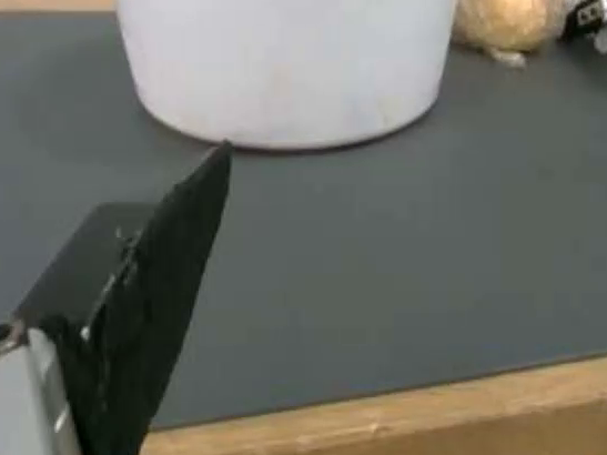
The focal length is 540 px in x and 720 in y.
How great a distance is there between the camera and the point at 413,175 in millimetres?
253

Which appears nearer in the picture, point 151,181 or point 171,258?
point 171,258

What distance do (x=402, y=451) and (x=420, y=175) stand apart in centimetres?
12.2

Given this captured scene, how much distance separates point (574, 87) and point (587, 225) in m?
0.156

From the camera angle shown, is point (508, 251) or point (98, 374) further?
point (508, 251)

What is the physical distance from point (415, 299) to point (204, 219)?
0.312 feet

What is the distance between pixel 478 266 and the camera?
20.1 cm

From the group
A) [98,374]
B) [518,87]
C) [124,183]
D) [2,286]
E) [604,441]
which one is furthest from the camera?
[518,87]

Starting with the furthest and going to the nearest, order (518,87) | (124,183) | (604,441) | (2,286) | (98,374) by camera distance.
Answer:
1. (518,87)
2. (124,183)
3. (2,286)
4. (604,441)
5. (98,374)

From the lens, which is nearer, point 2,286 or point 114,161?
point 2,286

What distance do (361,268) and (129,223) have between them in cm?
11.5

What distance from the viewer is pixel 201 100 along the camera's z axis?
26.6cm

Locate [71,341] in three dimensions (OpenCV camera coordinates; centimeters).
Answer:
(-3.1, 1.2, 8.1)

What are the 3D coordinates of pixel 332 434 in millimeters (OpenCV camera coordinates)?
(9, 43, 153)

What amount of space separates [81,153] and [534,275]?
21.1 cm

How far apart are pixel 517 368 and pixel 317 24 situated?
0.140 meters

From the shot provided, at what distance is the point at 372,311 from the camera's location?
0.186 m

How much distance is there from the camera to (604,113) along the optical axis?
0.309 m

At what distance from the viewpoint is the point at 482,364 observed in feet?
0.544

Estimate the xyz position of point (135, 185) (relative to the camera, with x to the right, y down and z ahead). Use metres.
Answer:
(-0.071, -0.014, 0.249)

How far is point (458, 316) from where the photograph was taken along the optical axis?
0.594 feet

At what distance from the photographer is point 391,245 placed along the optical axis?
213 mm

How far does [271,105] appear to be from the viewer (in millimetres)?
257
